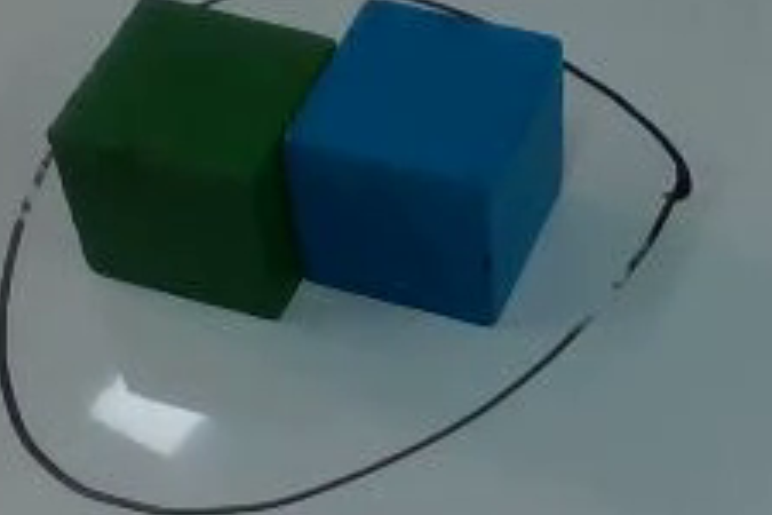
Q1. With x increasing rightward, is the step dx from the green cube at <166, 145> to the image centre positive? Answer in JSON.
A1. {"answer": "yes"}

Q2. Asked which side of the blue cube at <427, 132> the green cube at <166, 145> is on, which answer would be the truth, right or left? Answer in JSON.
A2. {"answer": "left"}

